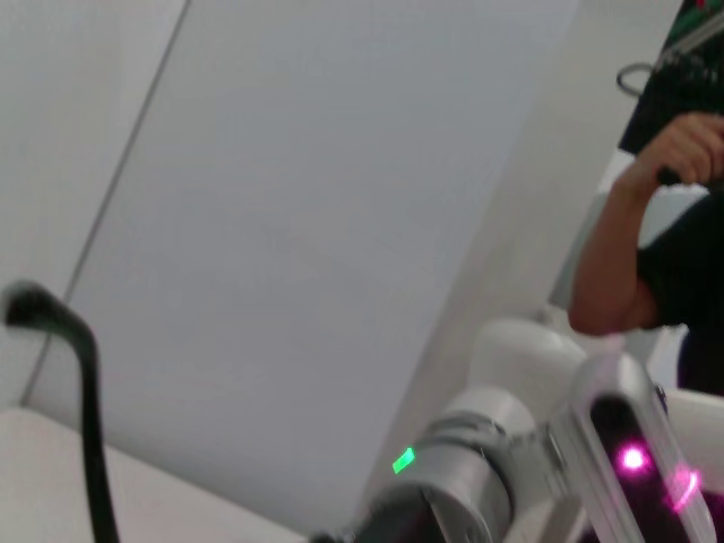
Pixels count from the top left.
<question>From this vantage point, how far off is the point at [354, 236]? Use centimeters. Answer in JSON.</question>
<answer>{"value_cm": 73.1}</answer>
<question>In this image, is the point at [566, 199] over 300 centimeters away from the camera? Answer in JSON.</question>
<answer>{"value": false}</answer>
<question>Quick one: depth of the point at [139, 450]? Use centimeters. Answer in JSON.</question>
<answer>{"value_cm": 76.3}</answer>
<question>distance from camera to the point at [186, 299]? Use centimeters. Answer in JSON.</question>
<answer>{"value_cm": 73.8}</answer>
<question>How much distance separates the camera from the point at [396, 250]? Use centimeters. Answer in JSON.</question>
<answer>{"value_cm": 73.5}</answer>
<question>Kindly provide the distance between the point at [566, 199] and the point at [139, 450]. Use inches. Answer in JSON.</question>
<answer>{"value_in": 41.8}</answer>
